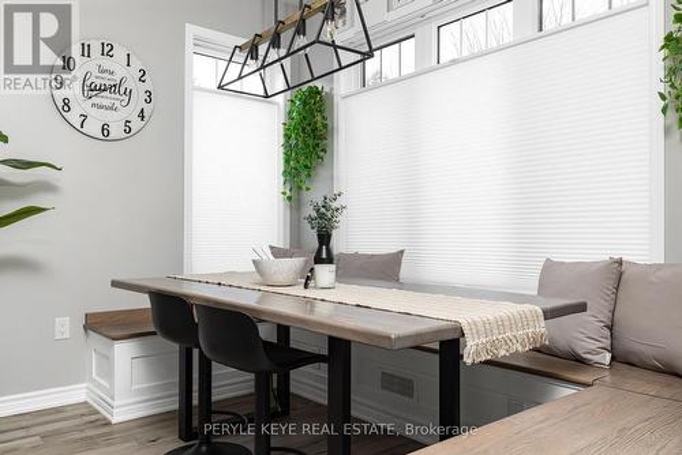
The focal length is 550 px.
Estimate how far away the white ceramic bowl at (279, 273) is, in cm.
241.6
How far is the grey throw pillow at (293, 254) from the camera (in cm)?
394.5
